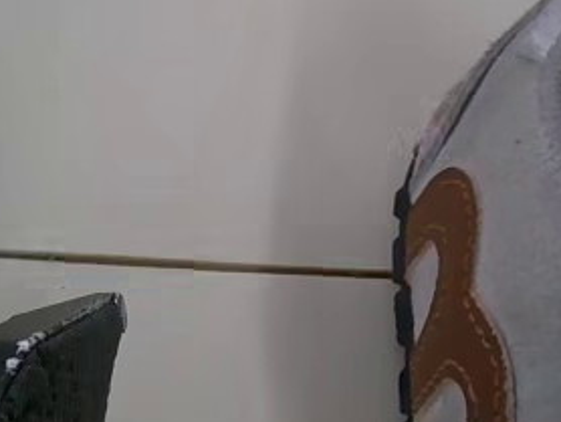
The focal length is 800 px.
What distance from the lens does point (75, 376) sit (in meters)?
0.09

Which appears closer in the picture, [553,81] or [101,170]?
[553,81]

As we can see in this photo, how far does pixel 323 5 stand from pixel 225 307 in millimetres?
71

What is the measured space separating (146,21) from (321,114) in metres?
0.04

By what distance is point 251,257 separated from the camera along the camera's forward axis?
147 millimetres

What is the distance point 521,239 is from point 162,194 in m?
0.08

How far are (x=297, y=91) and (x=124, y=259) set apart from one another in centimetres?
4.9

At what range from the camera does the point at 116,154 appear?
6.13 inches

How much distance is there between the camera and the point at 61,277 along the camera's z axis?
144 millimetres

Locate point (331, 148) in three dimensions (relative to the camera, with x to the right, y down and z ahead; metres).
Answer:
(0.010, -0.012, 0.158)

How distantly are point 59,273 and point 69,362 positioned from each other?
2.48 inches

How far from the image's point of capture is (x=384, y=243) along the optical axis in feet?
0.49

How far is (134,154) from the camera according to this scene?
0.16 meters

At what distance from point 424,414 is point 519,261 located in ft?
0.10

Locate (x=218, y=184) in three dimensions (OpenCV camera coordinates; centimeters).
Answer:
(-1.1, -0.5, 15.4)

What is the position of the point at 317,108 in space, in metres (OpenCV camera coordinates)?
(0.008, -0.020, 0.162)

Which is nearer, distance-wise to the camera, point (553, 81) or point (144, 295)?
point (553, 81)

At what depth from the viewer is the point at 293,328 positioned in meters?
0.14

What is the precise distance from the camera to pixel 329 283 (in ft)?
0.48

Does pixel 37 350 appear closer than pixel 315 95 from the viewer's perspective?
Yes

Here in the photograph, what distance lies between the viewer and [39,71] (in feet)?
0.54
